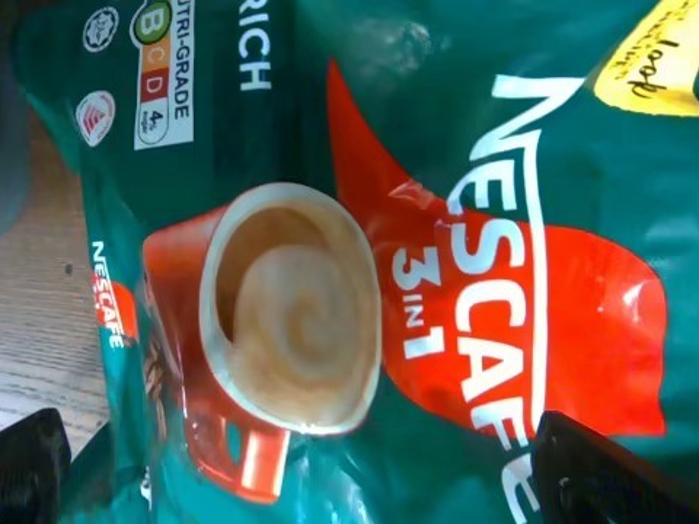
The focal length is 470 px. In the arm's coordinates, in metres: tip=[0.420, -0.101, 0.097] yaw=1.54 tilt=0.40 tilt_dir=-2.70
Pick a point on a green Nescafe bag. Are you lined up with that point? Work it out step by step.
Green Nescafe bag: pixel (520, 136)
Going straight down, the gripper lands at: (311, 410)
Error right in the image ≈ 0.051 m
Error up in the image ≈ 0.066 m
Image right, in the arm's axes = (cos(yaw), sin(yaw)) = (cos(1.54), sin(1.54)) = (0.031, 1.000)
Image up, in the arm's axes = (-sin(yaw), cos(yaw)) = (-1.000, 0.031)
Move = error right · image right + error up · image up = 0.051 · (0.031, 1.000) + 0.066 · (-1.000, 0.031) = (-0.064, 0.053) m
New position = tip + move = (0.420, -0.101) + (-0.064, 0.053) = (0.356, -0.048) m
Length of the move = √((-0.064)² + 0.053²) = 0.083 m
Lined up (within 0.02 m)? 0.083 ≥ 0.02, so no
